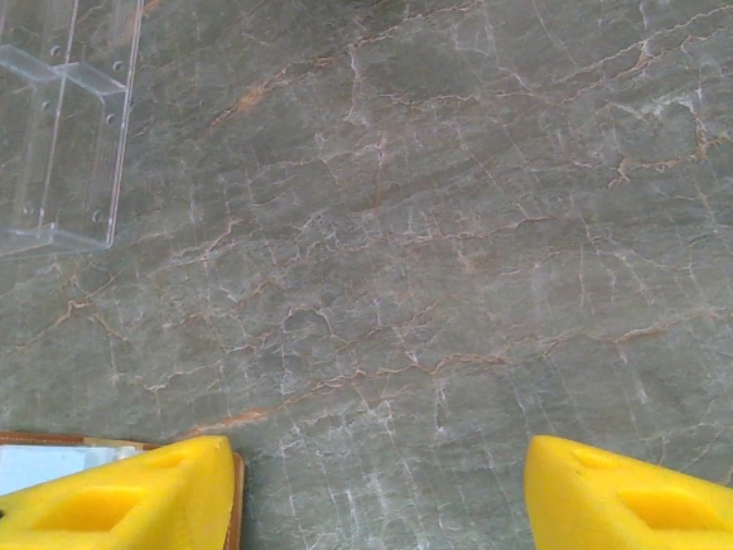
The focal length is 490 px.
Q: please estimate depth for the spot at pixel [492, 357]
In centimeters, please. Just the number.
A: 20.4
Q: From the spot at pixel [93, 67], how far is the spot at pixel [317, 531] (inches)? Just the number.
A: 12.1
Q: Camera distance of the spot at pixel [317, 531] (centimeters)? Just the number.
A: 21.0
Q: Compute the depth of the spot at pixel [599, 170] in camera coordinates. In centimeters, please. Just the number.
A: 20.8
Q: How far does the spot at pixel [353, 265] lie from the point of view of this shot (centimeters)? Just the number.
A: 23.2
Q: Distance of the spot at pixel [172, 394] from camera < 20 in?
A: yes
